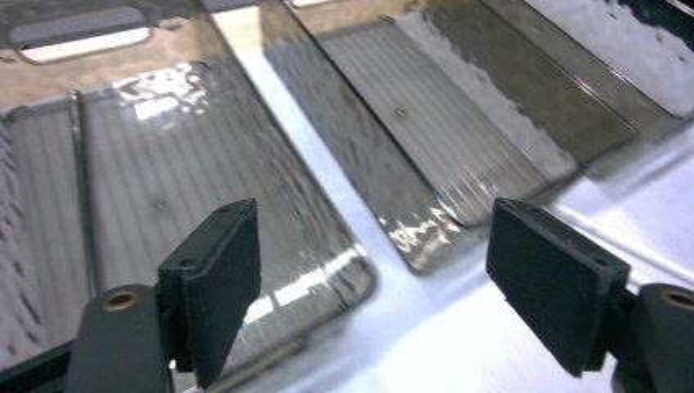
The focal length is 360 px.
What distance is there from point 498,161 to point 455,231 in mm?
148

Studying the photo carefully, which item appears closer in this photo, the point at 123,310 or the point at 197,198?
the point at 123,310

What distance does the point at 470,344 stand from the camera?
0.708 ft

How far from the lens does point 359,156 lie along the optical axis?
0.238 meters

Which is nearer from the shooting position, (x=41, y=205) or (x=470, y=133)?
(x=41, y=205)

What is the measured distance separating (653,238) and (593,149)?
0.098 meters

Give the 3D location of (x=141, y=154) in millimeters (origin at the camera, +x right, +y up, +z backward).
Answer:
(-147, 30, -254)

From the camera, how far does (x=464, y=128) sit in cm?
31.1

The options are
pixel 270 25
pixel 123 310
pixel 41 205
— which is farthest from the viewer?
pixel 270 25

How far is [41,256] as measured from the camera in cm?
20.8

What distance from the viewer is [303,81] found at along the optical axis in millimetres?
271

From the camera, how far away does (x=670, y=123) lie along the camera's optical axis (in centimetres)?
23.7

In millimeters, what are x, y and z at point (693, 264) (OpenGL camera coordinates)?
(261, -51, -266)

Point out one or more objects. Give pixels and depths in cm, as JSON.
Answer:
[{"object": "thin black stick", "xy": [81, 213], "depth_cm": 22.5}]

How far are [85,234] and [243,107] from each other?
0.414 feet

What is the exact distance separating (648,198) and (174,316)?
367mm

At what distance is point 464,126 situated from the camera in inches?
12.26

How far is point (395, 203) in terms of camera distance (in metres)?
0.219
